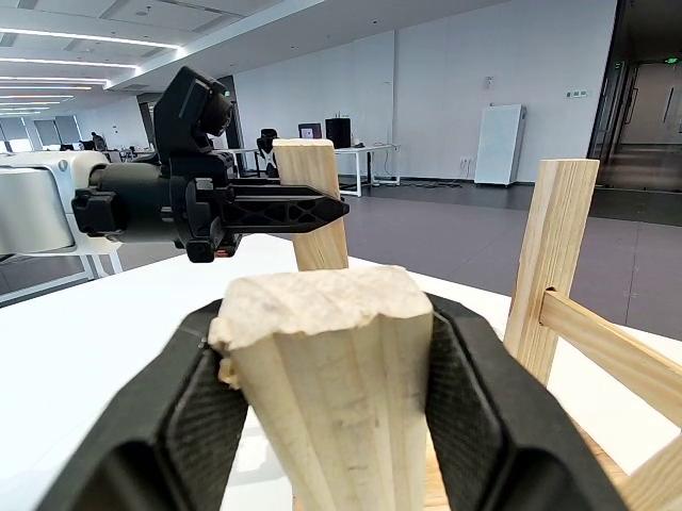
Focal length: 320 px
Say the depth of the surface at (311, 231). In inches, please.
8.4 inches
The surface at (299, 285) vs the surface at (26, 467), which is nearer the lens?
The surface at (299, 285)
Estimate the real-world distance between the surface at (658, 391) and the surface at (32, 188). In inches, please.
13.0 inches
